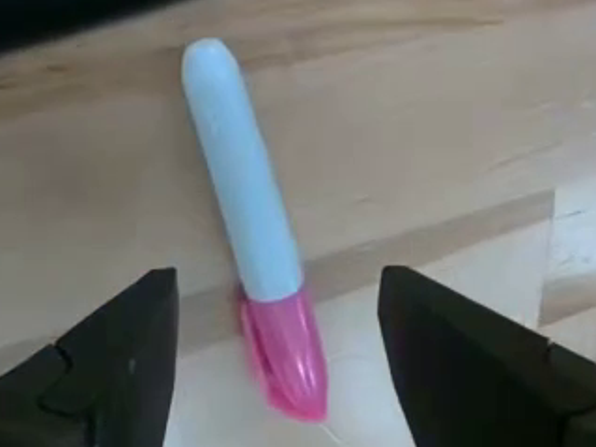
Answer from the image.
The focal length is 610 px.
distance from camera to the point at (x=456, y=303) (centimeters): 9.2
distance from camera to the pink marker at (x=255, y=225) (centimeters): 11.6
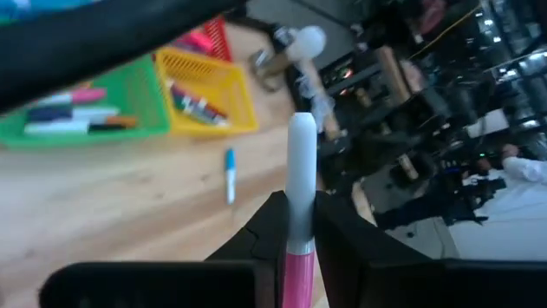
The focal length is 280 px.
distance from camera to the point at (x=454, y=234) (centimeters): 387.7
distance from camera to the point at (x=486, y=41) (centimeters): 341.0
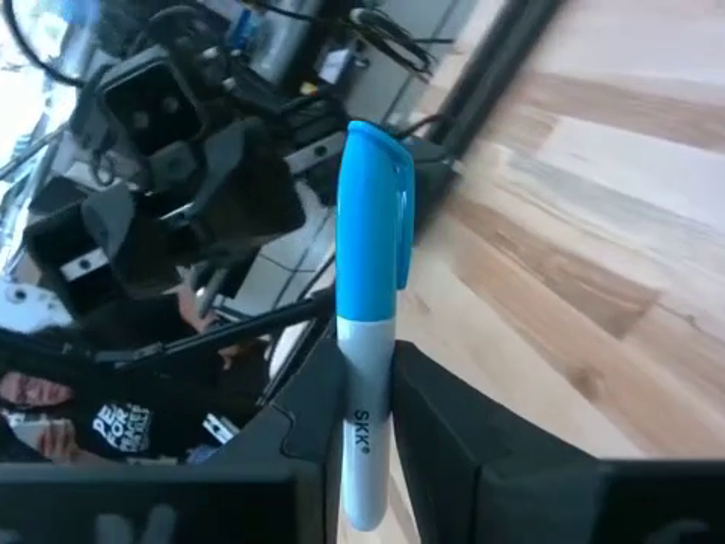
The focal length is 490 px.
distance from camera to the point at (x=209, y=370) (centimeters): 61.7
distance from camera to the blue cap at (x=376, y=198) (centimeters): 9.0
